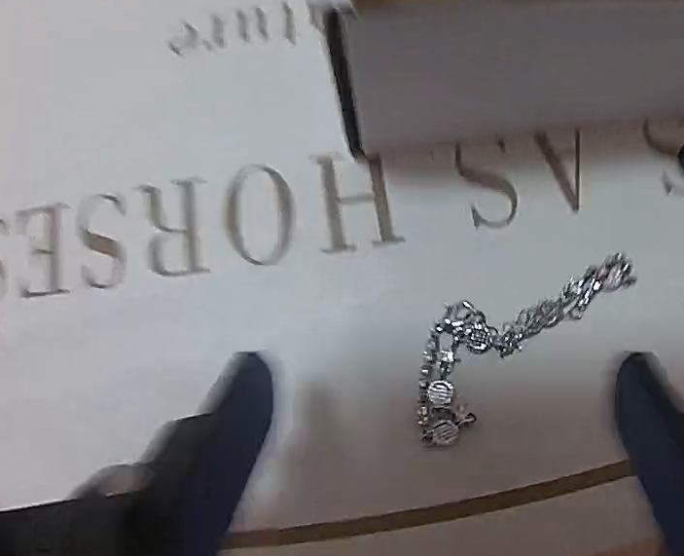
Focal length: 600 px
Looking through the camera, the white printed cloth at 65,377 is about 163 mm away.
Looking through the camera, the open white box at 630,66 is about 123 mm away.
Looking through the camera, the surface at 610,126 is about 161 mm away.
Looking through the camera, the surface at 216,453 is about 95 mm away.
